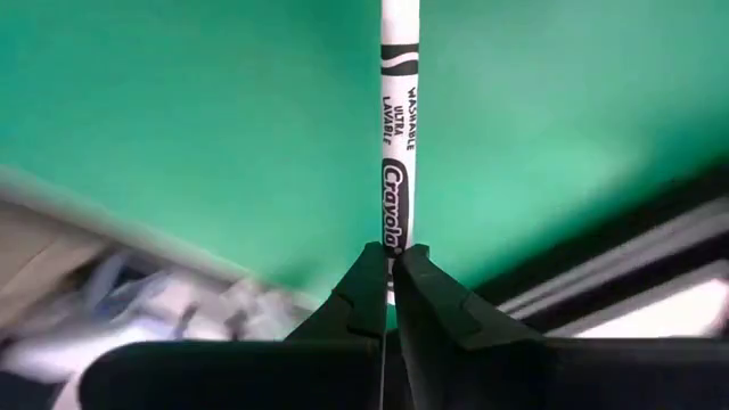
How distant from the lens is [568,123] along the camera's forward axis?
13.8 cm

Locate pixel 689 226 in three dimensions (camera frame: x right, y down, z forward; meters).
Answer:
(0.142, 0.010, 0.158)

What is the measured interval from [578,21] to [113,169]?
0.579ft

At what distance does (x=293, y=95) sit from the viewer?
128 mm

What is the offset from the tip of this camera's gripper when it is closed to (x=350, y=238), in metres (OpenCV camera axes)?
(-0.016, -0.001, 0.075)

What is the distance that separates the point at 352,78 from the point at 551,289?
6.03 inches

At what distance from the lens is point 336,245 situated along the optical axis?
18.8 centimetres

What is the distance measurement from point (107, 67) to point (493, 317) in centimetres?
13.5

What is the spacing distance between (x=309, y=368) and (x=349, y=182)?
12.7 centimetres

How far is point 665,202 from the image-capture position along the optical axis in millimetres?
166

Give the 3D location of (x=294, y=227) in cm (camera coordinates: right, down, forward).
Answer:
(-3.2, 1.2, 17.7)

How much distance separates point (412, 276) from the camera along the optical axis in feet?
0.275

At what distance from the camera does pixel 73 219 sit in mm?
170

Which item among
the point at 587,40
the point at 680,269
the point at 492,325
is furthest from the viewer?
the point at 680,269

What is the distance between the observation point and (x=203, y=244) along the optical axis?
18.5 cm

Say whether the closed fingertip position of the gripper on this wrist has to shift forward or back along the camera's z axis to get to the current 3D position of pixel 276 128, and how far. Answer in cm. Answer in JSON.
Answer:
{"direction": "forward", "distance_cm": 2.8}

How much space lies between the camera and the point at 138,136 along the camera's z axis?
139 mm

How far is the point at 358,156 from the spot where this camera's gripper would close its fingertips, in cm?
5.5

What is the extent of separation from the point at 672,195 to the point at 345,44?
0.160 metres

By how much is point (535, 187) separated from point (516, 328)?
11.5 centimetres

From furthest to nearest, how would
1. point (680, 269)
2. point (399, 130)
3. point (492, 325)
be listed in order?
point (680, 269) → point (399, 130) → point (492, 325)

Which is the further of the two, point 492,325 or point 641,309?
point 641,309

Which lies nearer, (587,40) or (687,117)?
(587,40)

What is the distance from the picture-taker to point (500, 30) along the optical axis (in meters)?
0.114

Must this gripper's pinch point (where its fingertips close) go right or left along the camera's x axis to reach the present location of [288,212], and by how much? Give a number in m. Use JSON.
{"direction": "left", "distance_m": 0.044}

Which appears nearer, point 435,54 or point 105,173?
point 435,54

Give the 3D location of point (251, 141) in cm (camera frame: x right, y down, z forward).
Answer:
(-4.2, -2.3, 14.2)
